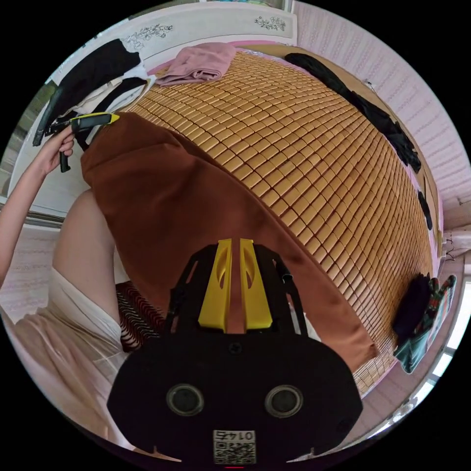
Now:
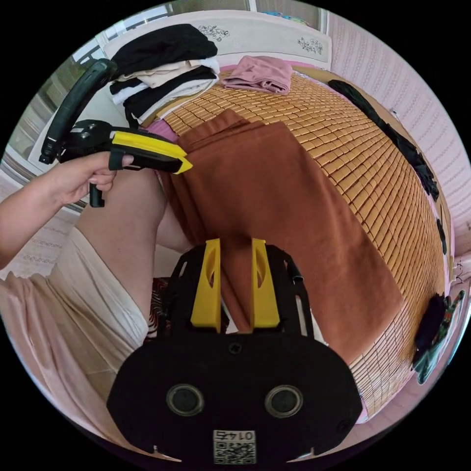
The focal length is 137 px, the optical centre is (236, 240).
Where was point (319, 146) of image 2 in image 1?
[239, 131]
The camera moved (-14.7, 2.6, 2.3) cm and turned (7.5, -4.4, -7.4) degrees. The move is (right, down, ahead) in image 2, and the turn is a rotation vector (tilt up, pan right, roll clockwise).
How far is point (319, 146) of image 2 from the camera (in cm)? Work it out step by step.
Same point in image 1: (239, 131)
Lens distortion: too large to triangulate
Estimated depth ≈ 25.4 cm
